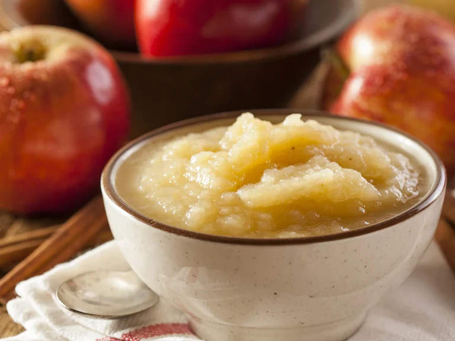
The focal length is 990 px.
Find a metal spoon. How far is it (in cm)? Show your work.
Pixel: (106, 294)
Opposite edges: (56, 293), (157, 295)
Size in pixels = √((157 − 56)² + (295 − 293)²) = 101 px
True size ≈ 3.8 cm
Distance = focal length × true size ÷ size in pixels = 990 × 3.8 ÷ 101 = 37.2 cm
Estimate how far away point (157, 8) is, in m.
0.506
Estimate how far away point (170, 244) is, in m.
0.314
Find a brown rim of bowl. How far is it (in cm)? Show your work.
Pixel: (295, 240)
Opposite edges: (101, 179), (444, 189)
Size in pixels = √((444 − 101)² + (189 − 179)²) = 343 px
True size ≈ 11.4 cm
Distance = focal length × true size ÷ size in pixels = 990 × 11.4 ÷ 343 = 32.9 cm
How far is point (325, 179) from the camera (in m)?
0.323
